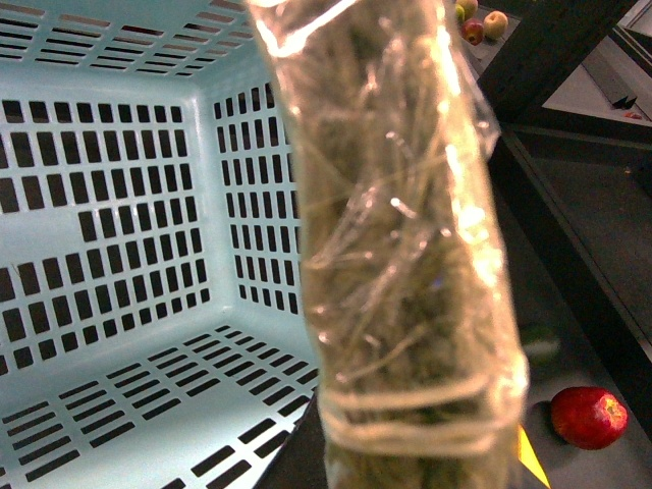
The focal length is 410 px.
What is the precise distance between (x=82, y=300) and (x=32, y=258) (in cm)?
4.2

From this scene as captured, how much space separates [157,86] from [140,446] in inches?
9.40

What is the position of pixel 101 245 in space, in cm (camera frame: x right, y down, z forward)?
(-16.1, 0.6, 28.8)

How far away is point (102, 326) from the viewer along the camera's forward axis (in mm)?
294

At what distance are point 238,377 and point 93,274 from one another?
12.5 cm

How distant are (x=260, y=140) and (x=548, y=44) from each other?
70.5 centimetres

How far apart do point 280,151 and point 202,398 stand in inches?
6.78

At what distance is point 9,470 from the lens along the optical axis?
214mm

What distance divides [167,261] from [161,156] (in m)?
0.08

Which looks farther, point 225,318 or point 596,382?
point 596,382

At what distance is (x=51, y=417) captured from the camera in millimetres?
252

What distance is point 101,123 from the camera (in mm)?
280

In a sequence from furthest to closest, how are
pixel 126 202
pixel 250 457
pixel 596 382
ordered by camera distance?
1. pixel 596 382
2. pixel 126 202
3. pixel 250 457

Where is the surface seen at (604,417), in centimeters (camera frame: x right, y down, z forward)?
(36.1, 24.0, 54.1)

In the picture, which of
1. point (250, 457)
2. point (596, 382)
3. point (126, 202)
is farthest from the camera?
point (596, 382)

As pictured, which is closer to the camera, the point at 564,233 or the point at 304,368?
the point at 304,368

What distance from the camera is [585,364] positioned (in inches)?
26.81

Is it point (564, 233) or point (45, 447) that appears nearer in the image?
point (45, 447)

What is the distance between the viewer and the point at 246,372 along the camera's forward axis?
0.930 ft

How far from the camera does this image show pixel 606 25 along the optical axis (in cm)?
77.1

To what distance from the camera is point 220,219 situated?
34.1 centimetres

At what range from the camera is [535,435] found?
0.56m

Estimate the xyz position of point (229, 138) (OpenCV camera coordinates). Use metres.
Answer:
(-0.077, -0.076, 0.316)
